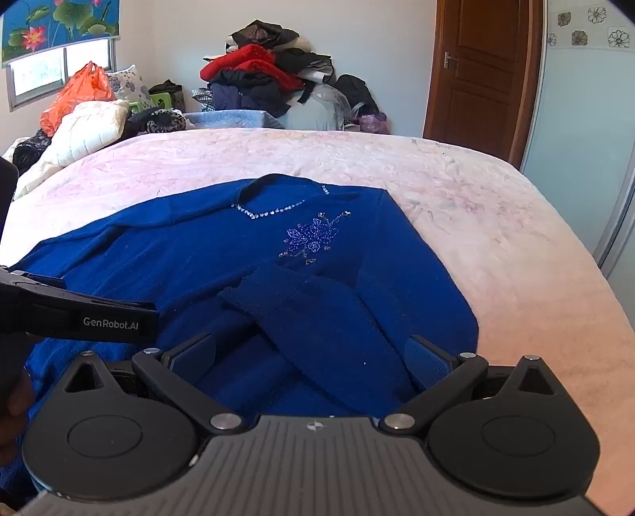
(1) Taking depth into account, what's the distance between the point at (x=419, y=134) and the point at (x=484, y=95), in cm? Return JSON.
Solution: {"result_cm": 69}
(2) Give the 3D distance separating the point at (x=482, y=141) and the point at (x=228, y=172). Use cm. Return JSON.
Solution: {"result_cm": 238}
(3) How far off is the point at (x=484, y=95) from whoever took this picture, in cm? Return JSON.
Solution: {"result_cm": 182}
(4) From where the camera stands, is the point at (x=200, y=212) or the point at (x=482, y=141) closer? Return JSON.
Solution: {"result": "point at (x=200, y=212)"}
(5) Guess how far the point at (x=372, y=326) is from the lens. Use cm. Return JSON.
Solution: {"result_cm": 22}
